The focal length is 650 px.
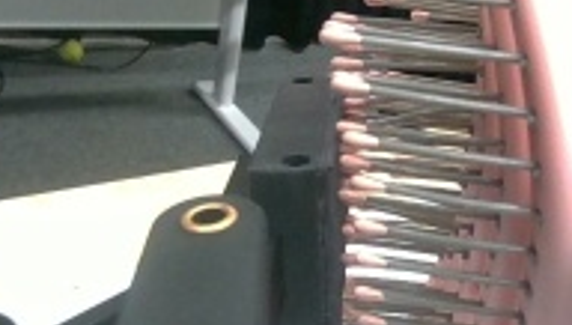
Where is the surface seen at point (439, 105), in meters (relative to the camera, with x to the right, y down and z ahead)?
(0.021, -0.008, 0.085)

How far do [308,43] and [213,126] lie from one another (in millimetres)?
705

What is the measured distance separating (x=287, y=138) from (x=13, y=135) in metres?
1.611

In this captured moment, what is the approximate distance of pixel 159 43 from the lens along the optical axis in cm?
210.9

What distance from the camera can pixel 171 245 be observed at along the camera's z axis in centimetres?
7.2

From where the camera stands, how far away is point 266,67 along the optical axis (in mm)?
2148

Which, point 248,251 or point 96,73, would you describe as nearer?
point 248,251

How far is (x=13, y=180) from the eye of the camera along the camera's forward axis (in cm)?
145.0

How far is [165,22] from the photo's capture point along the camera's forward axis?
170.0 centimetres

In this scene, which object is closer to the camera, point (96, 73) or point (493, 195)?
point (493, 195)

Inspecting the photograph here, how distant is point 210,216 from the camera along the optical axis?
3.11 inches

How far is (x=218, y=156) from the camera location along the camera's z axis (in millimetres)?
1649

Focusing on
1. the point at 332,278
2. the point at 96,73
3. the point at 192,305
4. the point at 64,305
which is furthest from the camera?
the point at 96,73

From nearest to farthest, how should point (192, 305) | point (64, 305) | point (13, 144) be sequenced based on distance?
point (192, 305) → point (64, 305) → point (13, 144)

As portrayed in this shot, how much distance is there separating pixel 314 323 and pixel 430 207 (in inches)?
0.86

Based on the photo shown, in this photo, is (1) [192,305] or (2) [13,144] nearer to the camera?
(1) [192,305]

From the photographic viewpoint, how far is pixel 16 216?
376 millimetres

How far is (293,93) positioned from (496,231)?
0.045 metres

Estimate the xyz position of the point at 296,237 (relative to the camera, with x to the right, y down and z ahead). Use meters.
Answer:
(0.002, 0.009, 0.083)

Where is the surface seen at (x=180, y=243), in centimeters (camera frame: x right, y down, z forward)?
(-1.1, 0.9, 7.3)

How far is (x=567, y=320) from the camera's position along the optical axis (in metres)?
0.072

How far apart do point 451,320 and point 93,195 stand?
0.341 metres

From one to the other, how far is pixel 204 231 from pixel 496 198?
1.40 inches
